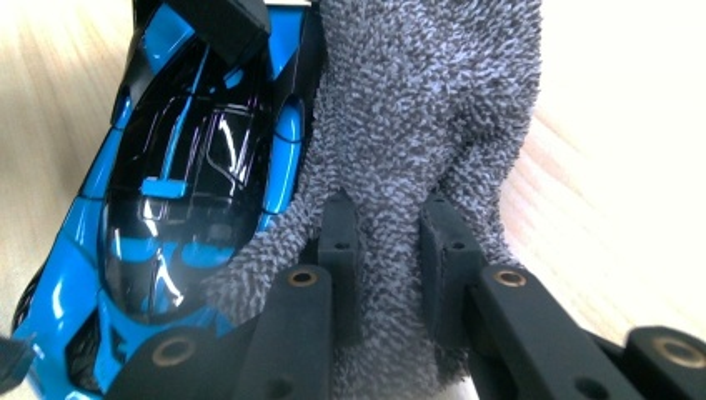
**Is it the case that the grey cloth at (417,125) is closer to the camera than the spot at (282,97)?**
Yes.

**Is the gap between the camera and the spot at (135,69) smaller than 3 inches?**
No.

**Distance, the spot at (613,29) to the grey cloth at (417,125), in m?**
0.141 metres.

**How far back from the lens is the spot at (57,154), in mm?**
137 millimetres.

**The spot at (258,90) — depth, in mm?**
114 millimetres.

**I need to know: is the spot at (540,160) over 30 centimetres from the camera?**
No.

